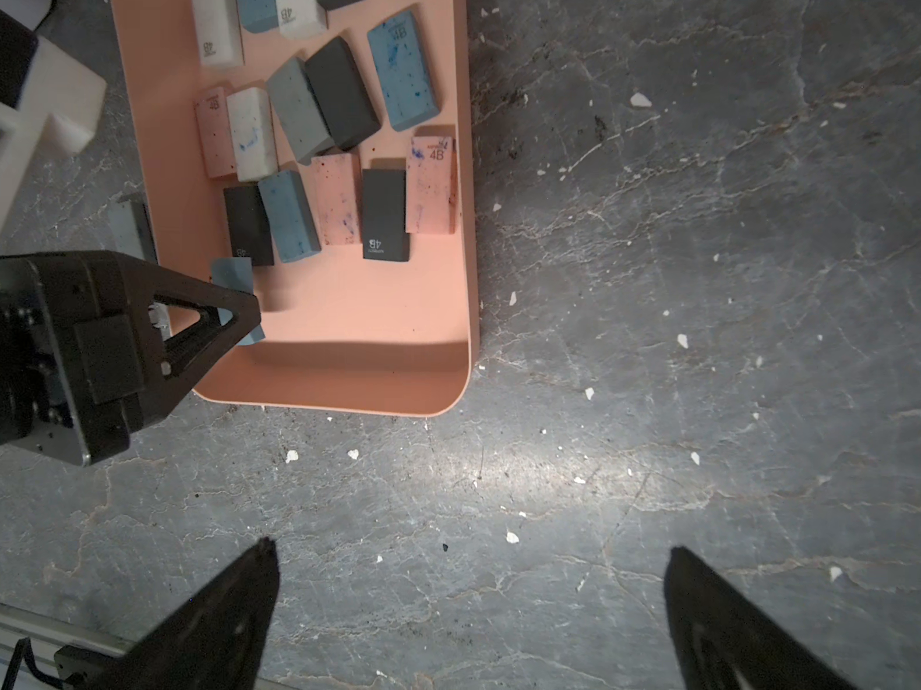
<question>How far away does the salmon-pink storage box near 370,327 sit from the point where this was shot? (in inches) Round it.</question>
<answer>approx. 9 inches</answer>
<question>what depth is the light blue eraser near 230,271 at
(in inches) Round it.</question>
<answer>approx. 9 inches</answer>
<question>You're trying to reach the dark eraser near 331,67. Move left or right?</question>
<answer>left</answer>
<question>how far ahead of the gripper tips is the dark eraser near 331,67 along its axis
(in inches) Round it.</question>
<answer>approx. 7 inches</answer>
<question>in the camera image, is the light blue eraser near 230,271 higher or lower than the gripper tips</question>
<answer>higher</answer>
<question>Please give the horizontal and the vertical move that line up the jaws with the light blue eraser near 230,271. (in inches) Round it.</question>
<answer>left: 6 inches, then up: 1 inch</answer>
